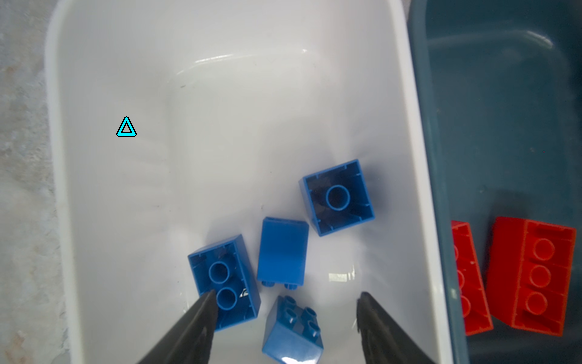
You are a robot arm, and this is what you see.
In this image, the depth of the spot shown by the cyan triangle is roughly five inches.
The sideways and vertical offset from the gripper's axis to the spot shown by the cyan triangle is four inches left and two inches up.
